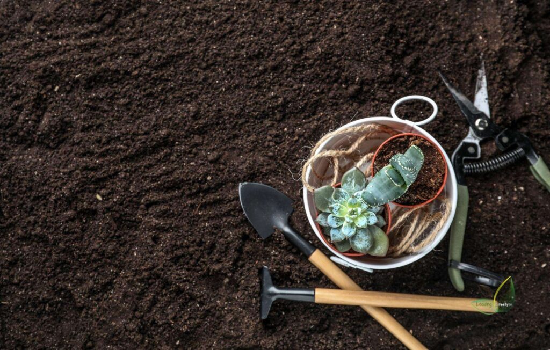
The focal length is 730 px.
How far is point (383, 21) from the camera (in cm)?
65.2
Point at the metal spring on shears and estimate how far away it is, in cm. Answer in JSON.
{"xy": [494, 162], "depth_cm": 62.6}
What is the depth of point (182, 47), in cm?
65.8
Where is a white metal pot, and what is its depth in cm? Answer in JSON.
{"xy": [371, 144], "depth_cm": 59.0}
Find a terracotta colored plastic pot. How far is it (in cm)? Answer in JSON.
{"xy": [356, 253], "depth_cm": 55.9}
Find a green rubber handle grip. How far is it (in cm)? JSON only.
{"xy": [458, 235], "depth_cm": 62.2}
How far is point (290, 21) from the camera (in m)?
0.656
